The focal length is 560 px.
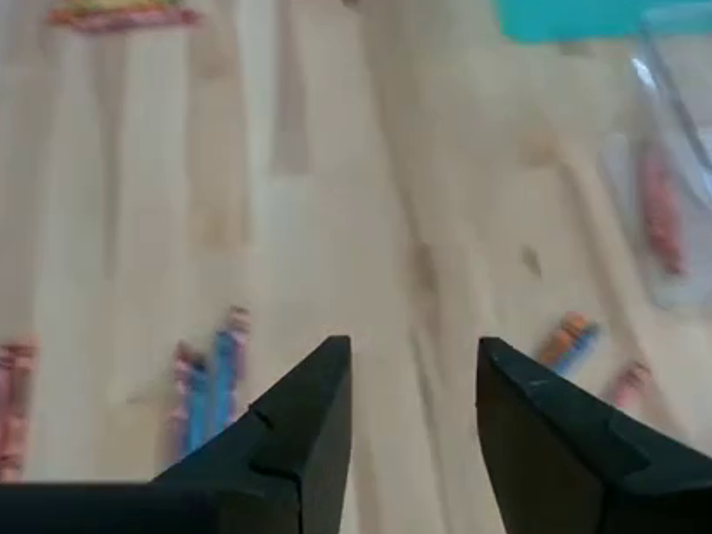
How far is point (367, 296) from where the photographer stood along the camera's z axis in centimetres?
34.0

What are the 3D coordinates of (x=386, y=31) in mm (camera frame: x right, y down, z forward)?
(24, -182, 436)

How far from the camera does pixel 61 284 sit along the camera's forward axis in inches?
13.55

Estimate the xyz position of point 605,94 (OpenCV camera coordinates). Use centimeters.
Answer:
(18.4, -12.7, 40.8)

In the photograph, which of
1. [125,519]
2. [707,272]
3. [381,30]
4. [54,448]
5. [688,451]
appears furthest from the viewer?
[381,30]

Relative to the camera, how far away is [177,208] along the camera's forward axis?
1.205ft

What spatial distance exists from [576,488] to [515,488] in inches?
0.77

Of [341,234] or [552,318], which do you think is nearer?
[552,318]

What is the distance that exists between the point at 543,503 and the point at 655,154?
37.5 cm

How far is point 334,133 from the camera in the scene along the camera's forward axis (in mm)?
393

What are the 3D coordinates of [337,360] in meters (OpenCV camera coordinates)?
(-0.003, 0.015, 0.093)

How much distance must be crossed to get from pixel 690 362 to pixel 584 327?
0.063m

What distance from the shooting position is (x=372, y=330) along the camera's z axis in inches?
13.00

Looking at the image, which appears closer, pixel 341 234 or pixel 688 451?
pixel 688 451

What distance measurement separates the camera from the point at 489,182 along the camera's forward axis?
375 millimetres

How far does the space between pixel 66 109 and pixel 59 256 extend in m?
0.119

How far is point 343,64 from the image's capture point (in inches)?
16.56

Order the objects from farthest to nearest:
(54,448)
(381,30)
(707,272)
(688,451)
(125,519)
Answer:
(381,30)
(707,272)
(54,448)
(688,451)
(125,519)

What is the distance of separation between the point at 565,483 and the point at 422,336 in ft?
0.854

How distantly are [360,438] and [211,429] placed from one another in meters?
0.080

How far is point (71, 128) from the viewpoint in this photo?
0.396m

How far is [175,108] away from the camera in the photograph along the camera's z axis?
40.4cm
